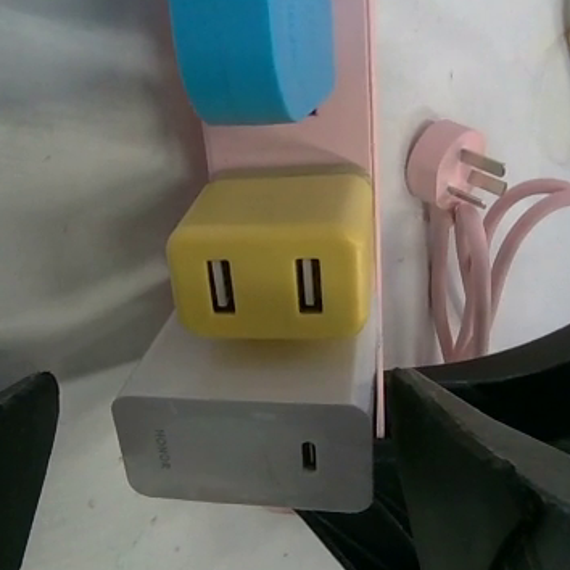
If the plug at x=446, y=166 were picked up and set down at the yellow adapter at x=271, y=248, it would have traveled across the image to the left.
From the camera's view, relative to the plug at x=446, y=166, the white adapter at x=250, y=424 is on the left.
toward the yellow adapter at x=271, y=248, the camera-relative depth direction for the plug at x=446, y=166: closer
